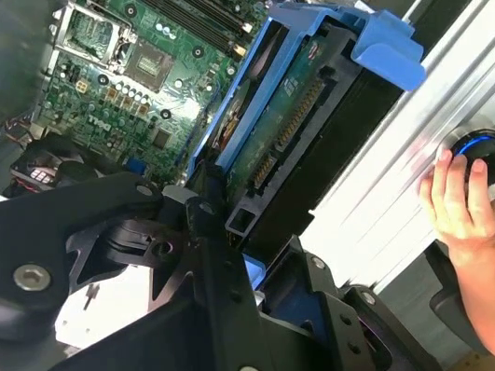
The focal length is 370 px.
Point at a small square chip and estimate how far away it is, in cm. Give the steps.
Position in the image: (149, 65)
Edge pixels: (131, 57), (167, 76)
Size in pixels = √((167 - 131)² + (76 - 57)²) = 41 px
True size ≈ 4.1 cm
Depth = focal length × true size / size in pixels = 370 × 4.1 / 41 = 37.0 cm
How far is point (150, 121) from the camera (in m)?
0.417
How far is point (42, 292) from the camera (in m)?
0.065
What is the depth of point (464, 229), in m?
0.440
